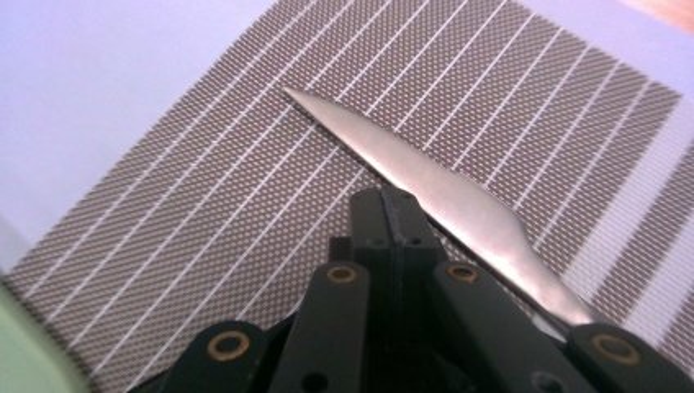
Question: How much distance separates the camera from the point at (547, 200)?
Answer: around 12.6 cm

Question: Compute the depth of the knife blade located at (467, 200) in camera coordinates.
Answer: around 12.6 cm

Question: The point at (205, 212) closer than 6 cm to the lens? Return a boolean.
Answer: false

Question: how much behind the point at (418, 234) is the point at (329, 218)
Answer: around 4.7 cm

